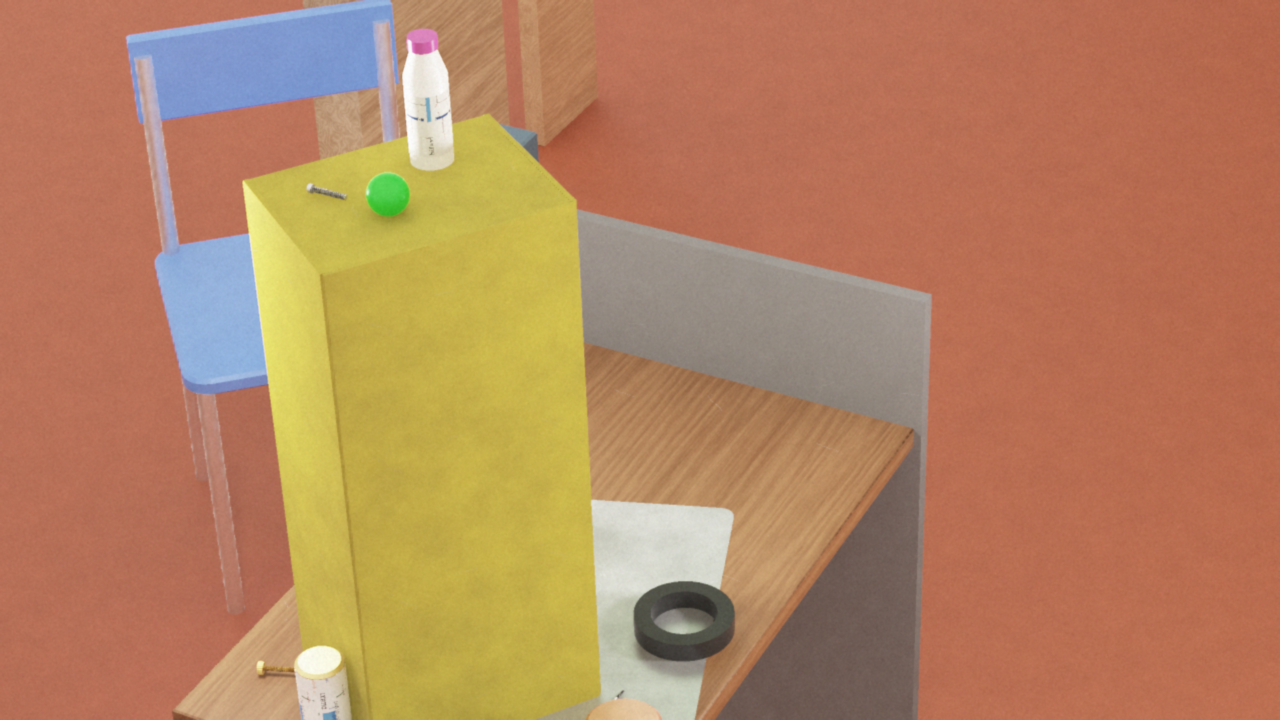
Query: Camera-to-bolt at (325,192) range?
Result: 2.74 m
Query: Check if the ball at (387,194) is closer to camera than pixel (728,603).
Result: yes
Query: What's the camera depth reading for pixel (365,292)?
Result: 2.66 m
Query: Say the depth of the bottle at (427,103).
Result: 2.74 m
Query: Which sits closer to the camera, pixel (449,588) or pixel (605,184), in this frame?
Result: pixel (449,588)
